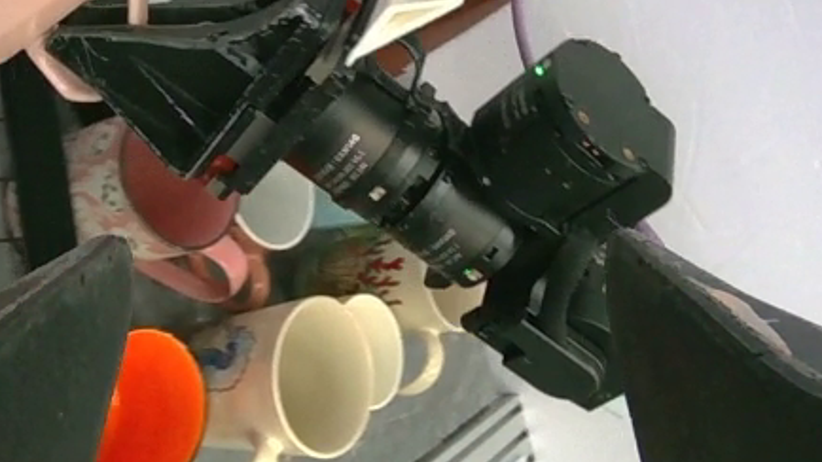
Operator: If the photo is cropped starting at the upper edge, would the orange cup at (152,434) be removed before the pink mug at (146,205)?
1) no 2) yes
Robot: 1
Operator: Suppose the gripper grabbed at its current spot and missed the pink mug; from the camera's view, was the pink mug to the right or left of the miss?
1) left 2) right
Robot: 1
Operator: Is the orange cup neither right of the centre nor in the exact middle of the photo?
1) no 2) yes
Robot: 2
Operator: With image rows numbered from the top starting at zero, is the row number of the orange cup smaller than that of the pink mug?
1) yes 2) no
Robot: 2
